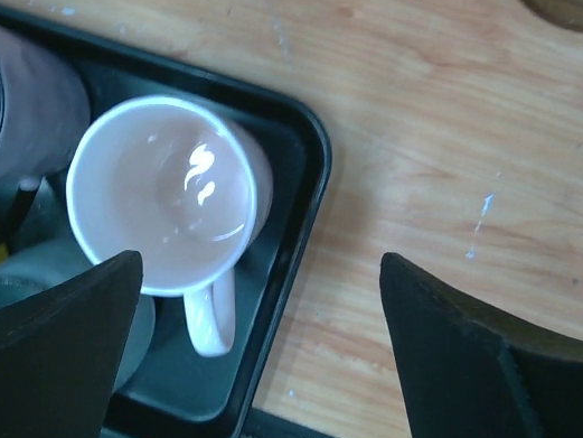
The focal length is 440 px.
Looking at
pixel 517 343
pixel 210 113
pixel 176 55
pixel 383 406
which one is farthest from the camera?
pixel 383 406

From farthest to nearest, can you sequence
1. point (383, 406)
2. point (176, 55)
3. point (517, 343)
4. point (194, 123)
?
point (383, 406) → point (176, 55) → point (194, 123) → point (517, 343)

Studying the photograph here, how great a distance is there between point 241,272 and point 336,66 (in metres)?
0.142

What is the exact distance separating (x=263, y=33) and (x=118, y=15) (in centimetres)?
9.4

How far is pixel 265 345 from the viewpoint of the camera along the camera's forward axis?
265 millimetres

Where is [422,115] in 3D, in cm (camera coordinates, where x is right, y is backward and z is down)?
(7.9, -26.2, -6.2)

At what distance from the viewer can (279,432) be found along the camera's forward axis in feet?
1.043

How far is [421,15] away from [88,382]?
252mm

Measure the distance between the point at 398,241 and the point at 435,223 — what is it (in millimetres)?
25

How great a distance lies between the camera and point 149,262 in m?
0.216

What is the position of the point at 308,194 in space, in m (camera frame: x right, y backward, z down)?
(0.010, -0.258, -0.015)

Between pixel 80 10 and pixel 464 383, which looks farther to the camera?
pixel 80 10

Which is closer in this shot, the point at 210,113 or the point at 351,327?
the point at 210,113

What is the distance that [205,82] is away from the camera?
0.827ft

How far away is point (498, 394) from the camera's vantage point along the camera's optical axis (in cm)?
7.3

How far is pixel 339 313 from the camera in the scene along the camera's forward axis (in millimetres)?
282

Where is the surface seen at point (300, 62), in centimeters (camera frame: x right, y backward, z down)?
(0.5, -26.2, -9.5)

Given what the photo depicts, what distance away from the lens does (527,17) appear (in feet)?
0.820

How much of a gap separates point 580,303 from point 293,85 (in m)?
0.220

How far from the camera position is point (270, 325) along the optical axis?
0.263 meters

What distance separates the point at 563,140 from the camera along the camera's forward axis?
258 millimetres

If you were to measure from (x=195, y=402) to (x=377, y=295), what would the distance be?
0.474ft
